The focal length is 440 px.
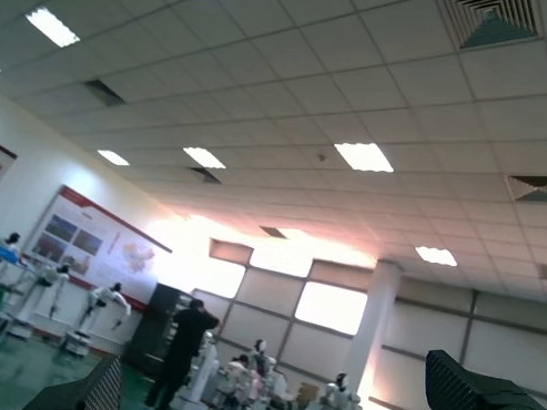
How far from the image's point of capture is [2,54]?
6137mm

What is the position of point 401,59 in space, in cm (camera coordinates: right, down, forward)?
(106.1, -121.7, 359.4)

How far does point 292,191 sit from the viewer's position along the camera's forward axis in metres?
6.80

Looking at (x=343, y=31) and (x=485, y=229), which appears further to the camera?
(x=485, y=229)

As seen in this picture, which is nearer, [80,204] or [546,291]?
[546,291]

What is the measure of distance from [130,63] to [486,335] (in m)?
6.77

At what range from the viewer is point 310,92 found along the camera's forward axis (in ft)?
14.53

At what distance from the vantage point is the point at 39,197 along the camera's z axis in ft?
26.45

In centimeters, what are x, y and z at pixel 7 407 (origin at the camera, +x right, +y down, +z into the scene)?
(-268.5, 203.9, 435.8)

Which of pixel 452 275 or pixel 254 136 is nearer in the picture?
pixel 254 136

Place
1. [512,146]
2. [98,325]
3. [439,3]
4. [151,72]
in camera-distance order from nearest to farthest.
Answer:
[439,3] < [512,146] < [151,72] < [98,325]

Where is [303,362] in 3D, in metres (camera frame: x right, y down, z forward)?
(0.555, 2.953, 8.321)

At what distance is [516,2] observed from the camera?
2.80m

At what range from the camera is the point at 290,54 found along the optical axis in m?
4.02

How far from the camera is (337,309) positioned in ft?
28.10

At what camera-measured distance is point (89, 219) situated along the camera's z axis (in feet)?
28.70

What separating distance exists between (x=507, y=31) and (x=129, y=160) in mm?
6853

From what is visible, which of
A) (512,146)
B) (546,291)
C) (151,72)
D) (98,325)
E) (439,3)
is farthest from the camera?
(98,325)

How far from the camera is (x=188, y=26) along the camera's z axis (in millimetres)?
4148

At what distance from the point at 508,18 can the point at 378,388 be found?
6305 mm

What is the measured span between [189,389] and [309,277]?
337.7 centimetres

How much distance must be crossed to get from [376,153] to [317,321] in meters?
4.63

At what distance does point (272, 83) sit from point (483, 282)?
199.89 inches
